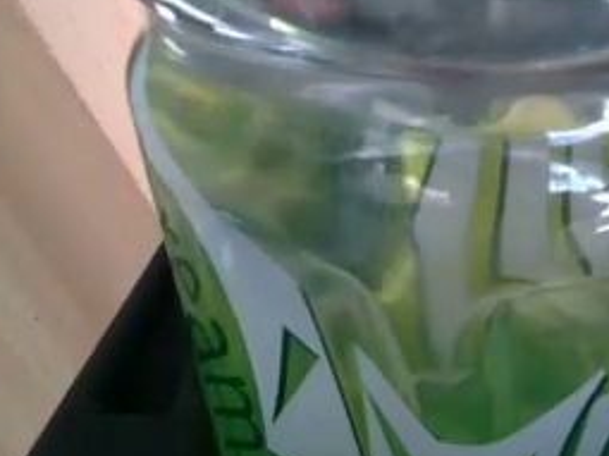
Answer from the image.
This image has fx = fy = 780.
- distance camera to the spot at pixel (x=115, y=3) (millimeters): 486
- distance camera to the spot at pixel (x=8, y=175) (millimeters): 390
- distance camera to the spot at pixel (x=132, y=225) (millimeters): 464
